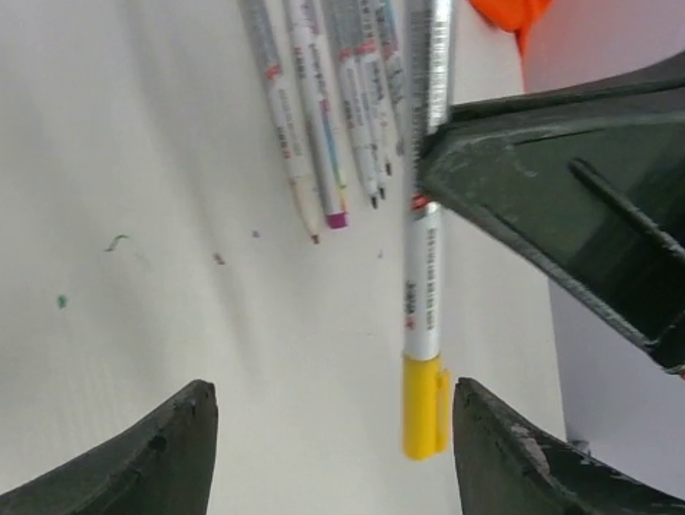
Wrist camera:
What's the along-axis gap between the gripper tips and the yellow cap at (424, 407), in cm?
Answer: 1 cm
